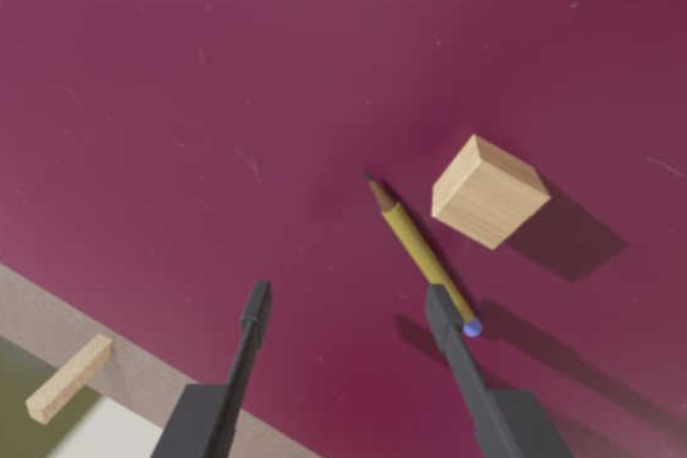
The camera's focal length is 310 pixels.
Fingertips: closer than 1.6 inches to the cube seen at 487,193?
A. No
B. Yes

A

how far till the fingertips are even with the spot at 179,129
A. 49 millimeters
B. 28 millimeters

A

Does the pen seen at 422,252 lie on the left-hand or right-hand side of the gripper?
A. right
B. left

A

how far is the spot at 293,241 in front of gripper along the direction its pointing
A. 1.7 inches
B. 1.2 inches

A

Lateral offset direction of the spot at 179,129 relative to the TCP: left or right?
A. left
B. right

A

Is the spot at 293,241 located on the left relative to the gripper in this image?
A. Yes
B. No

A

